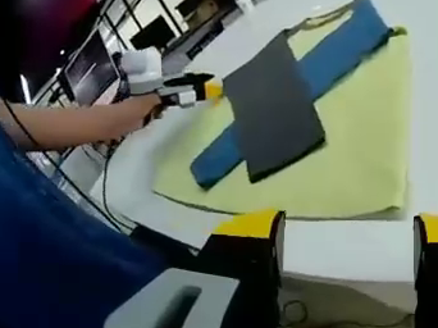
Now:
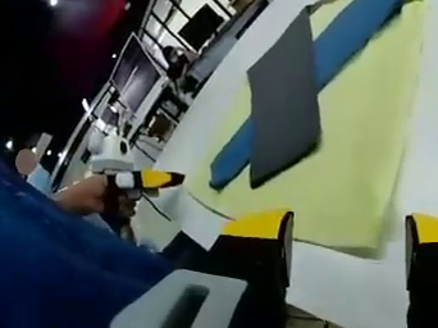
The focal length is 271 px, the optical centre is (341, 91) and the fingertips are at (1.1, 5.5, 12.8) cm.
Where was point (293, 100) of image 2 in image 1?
[285, 107]
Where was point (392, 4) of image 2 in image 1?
[379, 36]
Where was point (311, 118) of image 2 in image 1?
[311, 121]
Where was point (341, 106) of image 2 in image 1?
[340, 114]
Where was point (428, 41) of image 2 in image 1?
[415, 65]
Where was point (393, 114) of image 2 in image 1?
[396, 123]
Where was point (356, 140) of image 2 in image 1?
[362, 141]
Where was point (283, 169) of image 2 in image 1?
[287, 164]
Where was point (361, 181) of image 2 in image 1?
[372, 175]
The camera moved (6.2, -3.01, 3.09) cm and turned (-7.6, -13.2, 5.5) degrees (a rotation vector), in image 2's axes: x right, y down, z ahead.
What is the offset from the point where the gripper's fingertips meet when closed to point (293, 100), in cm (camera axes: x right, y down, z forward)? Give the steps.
Match in image 1: (285, 107)
Lens distortion: small
Without the rotation = (285, 107) rotated by (7.6, 13.2, -5.5) degrees = (348, 73)
Shift in x = 348 - 293 = 55 px
Pixels from centre = 348 - 341 = 7 px
Depth = (focal length * move right - pixels from centre * move ahead) / shift = (271 * 6.2 - 7 * 3.09) / 55 = (1680.2 - 21.63) / 55 = 1658.57 / 55 = 30.2 cm
Right of the camera = (x - centre x) * depth / focal length = (293 - 341) * 30.2 / 271 = -5.3 cm
Down from the camera = (y - centre y) * depth / focal length = (100 - 91) * 30.2 / 271 = 1.0 cm
Offset = (right, down, depth) - fingertips = (-5.3, 1.0, 30.2) - (1.1, 5.5, 12.8) = (-6.4, -4.5, 17.4) cm
Would closing now pinch that exact spot? no
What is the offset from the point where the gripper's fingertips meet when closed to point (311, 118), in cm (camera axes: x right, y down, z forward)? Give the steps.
Match in image 1: (311, 121)
Lens distortion: small
Without the rotation = (311, 121) rotated by (7.6, 13.2, -5.5) degrees = (375, 85)
Shift in x = 375 - 311 = 64 px
Pixels from centre = 375 - 341 = 34 px
Depth = (focal length * move right - pixels from centre * move ahead) / shift = (271 * 6.2 - 34 * 3.09) / 64 = (1680.2 - 105.06) / 64 = 1575.14 / 64 = 24.6 cm
Right of the camera = (x - centre x) * depth / focal length = (311 - 341) * 24.6 / 271 = -2.7 cm
Down from the camera = (y - centre y) * depth / focal length = (118 - 91) * 24.6 / 271 = 2.5 cm
Offset = (right, down, depth) - fingertips = (-2.7, 2.5, 24.6) - (1.1, 5.5, 12.8) = (-3.8, -3.0, 11.8) cm
Would closing now pinch that exact spot? no
